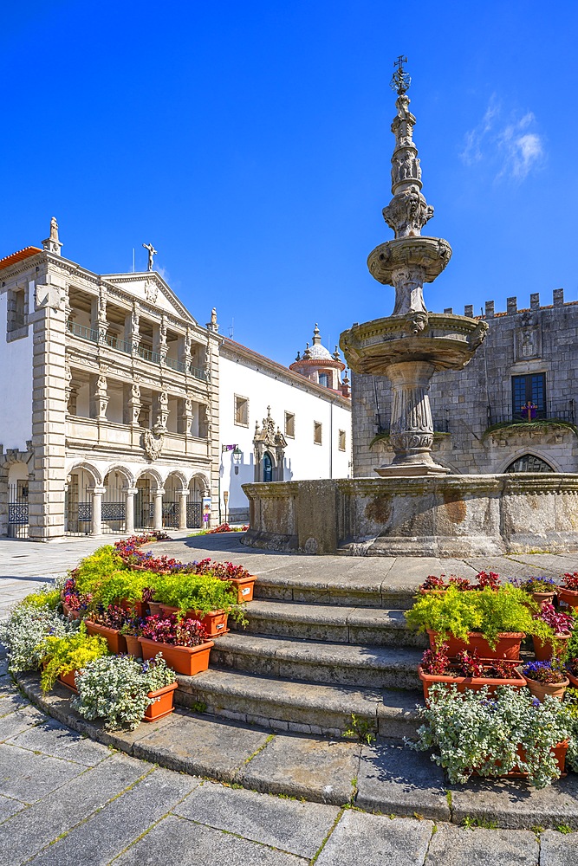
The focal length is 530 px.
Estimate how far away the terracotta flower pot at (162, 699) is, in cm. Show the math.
Edges: (177, 682), (143, 720)
Physical span ≈ 40.5 cm
Span in the image = √((177 - 143)² + (720 - 682)²) = 51 px
Distance = focal length × physical span / span in the image = 530 × 40.5 / 51 = 420.9 cm
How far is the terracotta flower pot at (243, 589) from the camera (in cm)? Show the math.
Edges: (242, 577), (242, 603)
Physical span ≈ 26.9 cm
Span in the image = 603 - 577 = 26 px
Distance = focal length × physical span / span in the image = 530 × 26.9 / 26 = 548.3 cm
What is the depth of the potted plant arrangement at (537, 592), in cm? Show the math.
Edges: (511, 583), (556, 585)
Physical span ≈ 37.6 cm
Span in the image = √((556 - 511)² + (585 - 583)²) = 45 px
Distance = focal length × physical span / span in the image = 530 × 37.6 / 45 = 442.8 cm
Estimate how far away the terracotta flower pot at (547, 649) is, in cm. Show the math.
Edges: (532, 637), (569, 637)
Physical span ≈ 27.0 cm
Span in the image = 569 - 532 = 37 px
Distance = focal length × physical span / span in the image = 530 × 27.0 / 37 = 386.8 cm
